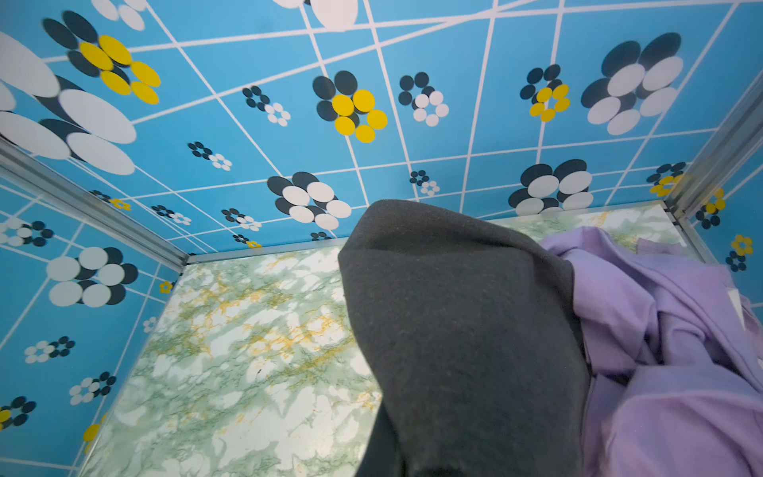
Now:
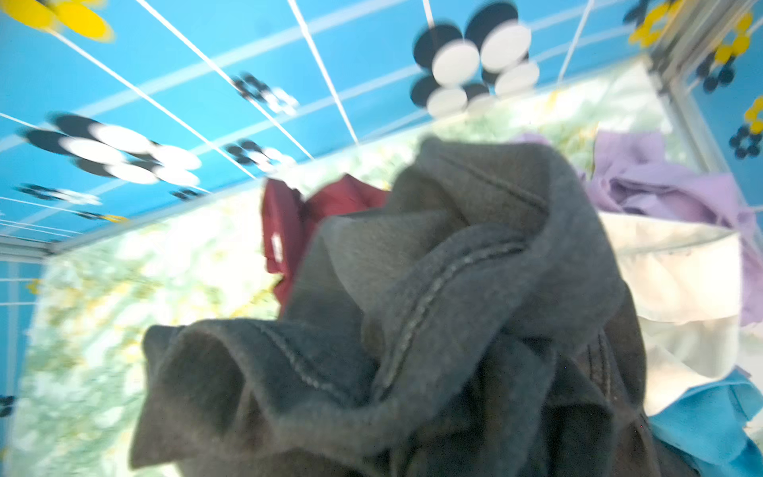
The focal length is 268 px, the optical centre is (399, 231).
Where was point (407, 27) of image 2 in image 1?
[523, 162]
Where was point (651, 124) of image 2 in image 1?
[672, 240]
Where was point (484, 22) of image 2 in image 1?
[566, 168]
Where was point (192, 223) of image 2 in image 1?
[330, 255]
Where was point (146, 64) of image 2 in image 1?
[374, 155]
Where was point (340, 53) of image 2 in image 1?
[480, 168]
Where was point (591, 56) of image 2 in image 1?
[626, 196]
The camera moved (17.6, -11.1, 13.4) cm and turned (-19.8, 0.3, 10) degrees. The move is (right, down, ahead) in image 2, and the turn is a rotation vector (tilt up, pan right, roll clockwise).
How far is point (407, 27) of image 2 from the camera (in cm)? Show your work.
Match in image 1: (523, 162)
Lens distortion: small, but non-square pixels can throw off triangulation
Depth by eye ~ 27.6 cm
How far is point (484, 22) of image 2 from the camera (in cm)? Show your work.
Match in image 1: (566, 168)
Lens distortion: small, but non-square pixels can throw off triangulation
Depth by eye ~ 28.2 cm
